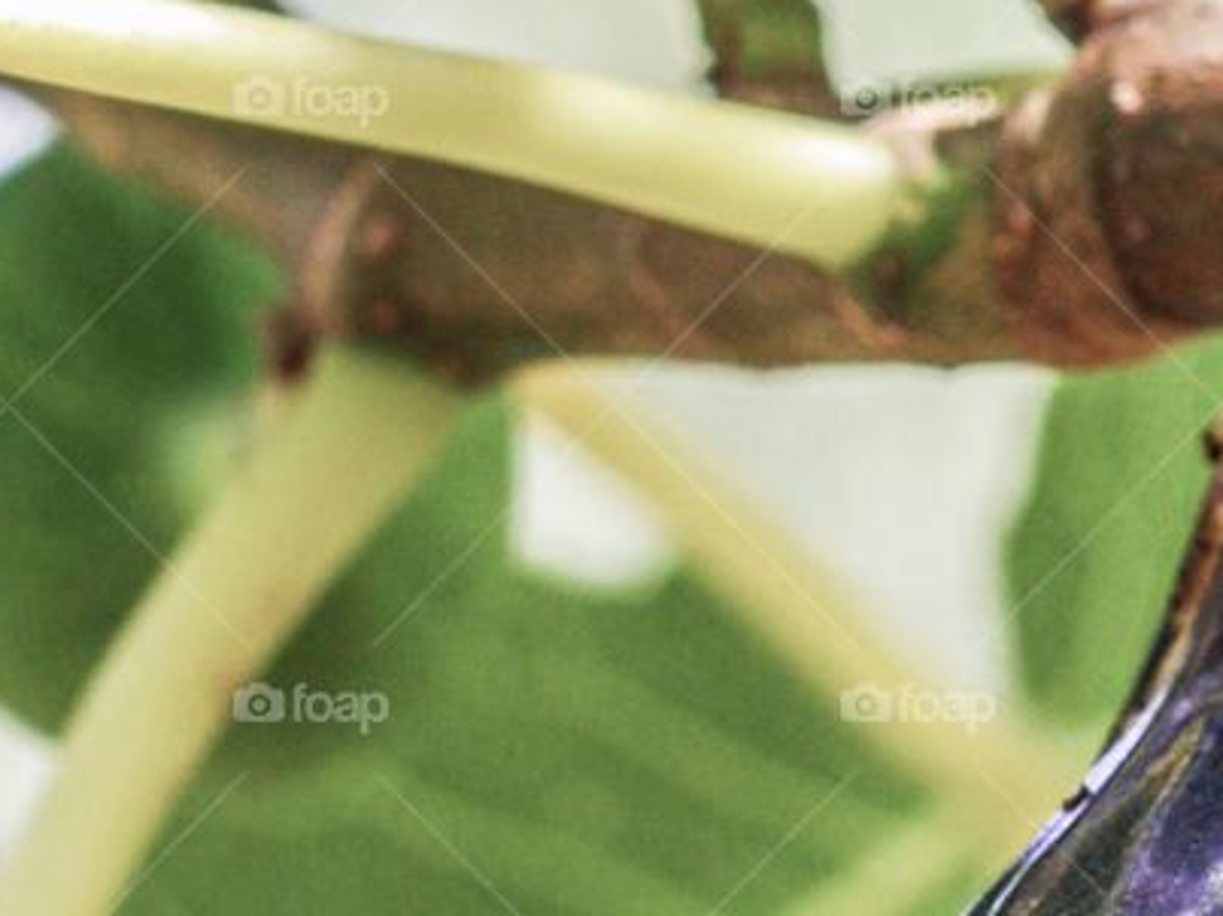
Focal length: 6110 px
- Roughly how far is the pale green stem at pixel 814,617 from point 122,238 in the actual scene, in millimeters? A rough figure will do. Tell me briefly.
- It's about 37 mm.
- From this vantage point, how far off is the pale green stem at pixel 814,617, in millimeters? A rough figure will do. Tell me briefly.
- Estimated at 287 mm.
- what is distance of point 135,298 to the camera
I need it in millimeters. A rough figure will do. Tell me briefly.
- That's 280 mm.
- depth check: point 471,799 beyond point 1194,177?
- yes
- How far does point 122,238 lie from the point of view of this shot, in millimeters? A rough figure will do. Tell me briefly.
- Looks like 280 mm.
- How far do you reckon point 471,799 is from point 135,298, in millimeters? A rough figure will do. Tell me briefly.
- The distance is about 39 mm.
